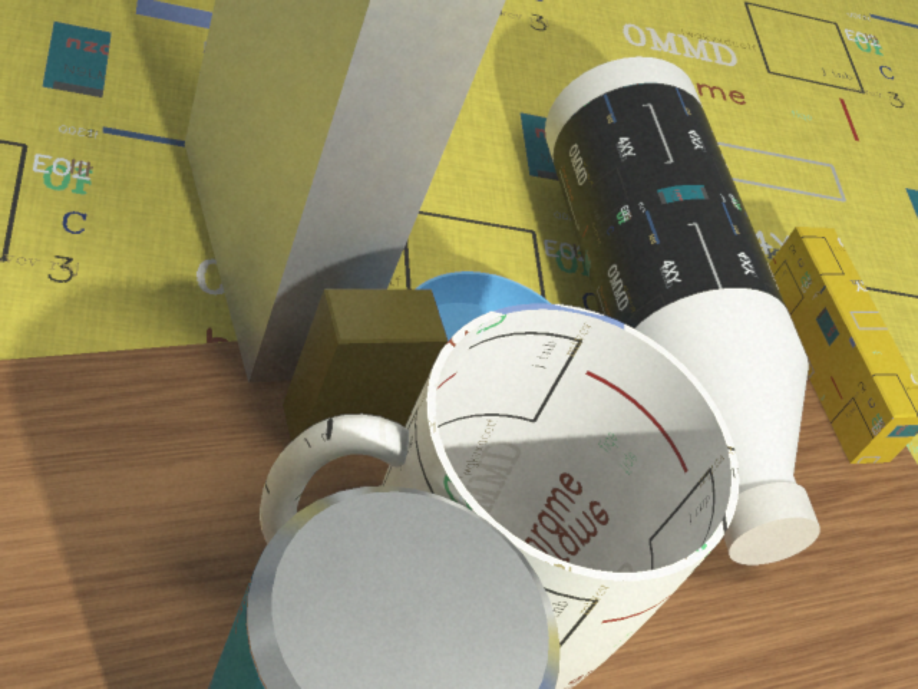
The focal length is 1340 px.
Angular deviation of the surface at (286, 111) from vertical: 0 deg
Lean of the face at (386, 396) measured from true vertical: 0 deg
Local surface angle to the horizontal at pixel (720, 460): 90 deg
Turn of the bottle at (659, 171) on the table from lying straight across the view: 79 deg
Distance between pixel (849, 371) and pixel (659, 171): 10.7 cm
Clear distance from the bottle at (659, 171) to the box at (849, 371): 3.2 cm
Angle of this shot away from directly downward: 43 deg
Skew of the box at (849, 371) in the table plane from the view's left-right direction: 76 deg
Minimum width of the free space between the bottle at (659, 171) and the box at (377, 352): 8.0 cm
